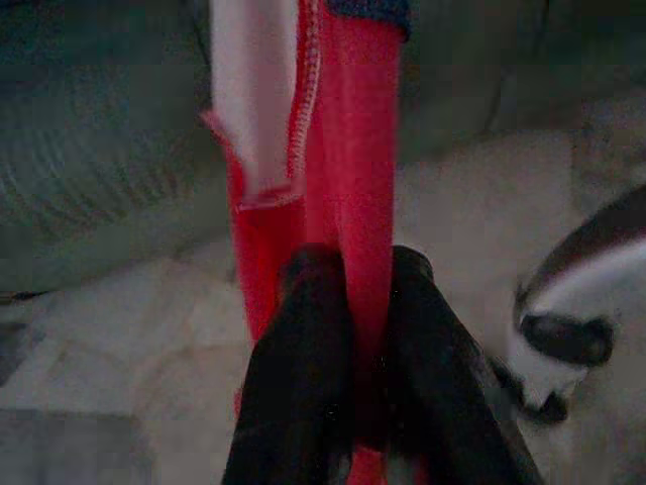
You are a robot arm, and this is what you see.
(1) I want to know how far the point at 264,336 is from the camera.
Solution: ~0.062 meters.
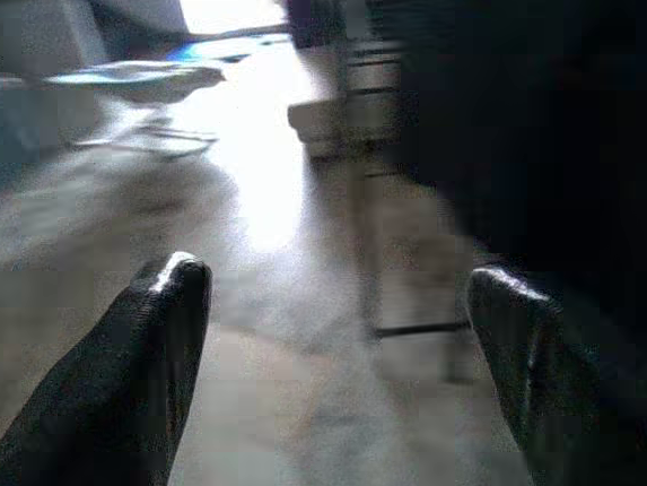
(2) I want to know how far the point at 347,391 is from the camera.
Solution: ~0.800 meters.
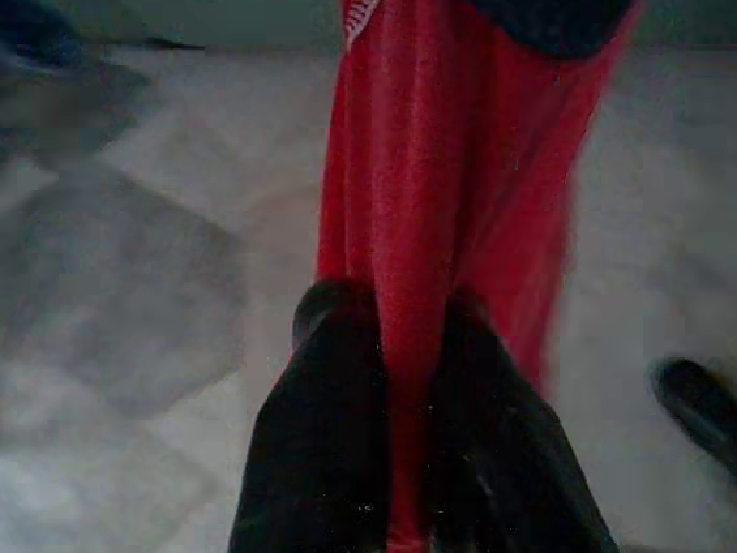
(3) I want to know how far the point at 403,321 is from the camera.
Solution: ~0.066 meters.
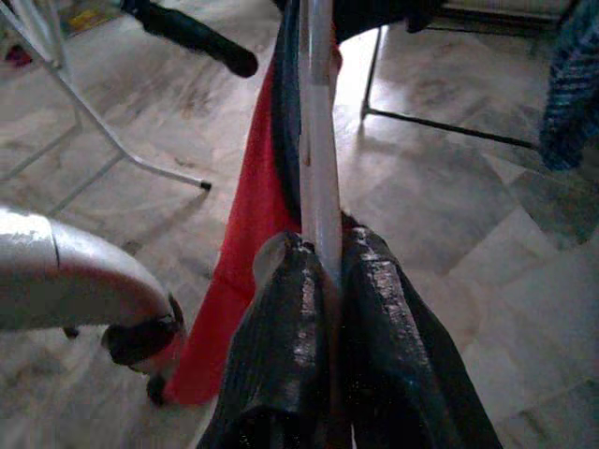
(4) I want to know how far the point at 481,263 is from the camera.
Solution: ~0.840 meters.
